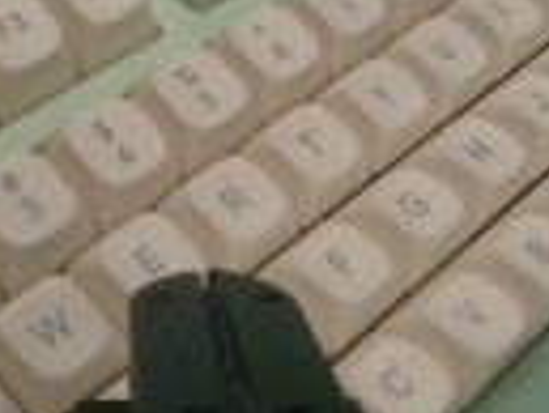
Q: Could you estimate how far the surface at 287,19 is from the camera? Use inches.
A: I'd estimate 6.6 inches.
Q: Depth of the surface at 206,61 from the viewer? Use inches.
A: Depth: 6.1 inches.
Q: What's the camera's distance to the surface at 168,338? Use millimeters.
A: Close to 84 millimeters.
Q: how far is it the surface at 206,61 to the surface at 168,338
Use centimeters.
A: Around 8.0 centimeters.
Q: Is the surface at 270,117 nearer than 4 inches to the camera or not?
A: no
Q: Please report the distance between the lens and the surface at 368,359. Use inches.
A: It's 5.3 inches away.
